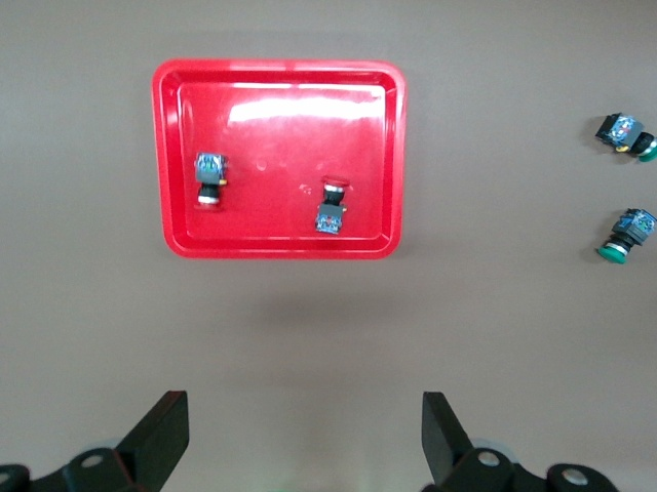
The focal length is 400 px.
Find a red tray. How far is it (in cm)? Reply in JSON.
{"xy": [293, 123], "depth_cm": 55.2}
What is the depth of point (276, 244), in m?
0.579
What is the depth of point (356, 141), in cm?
55.9
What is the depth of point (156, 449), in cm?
12.3
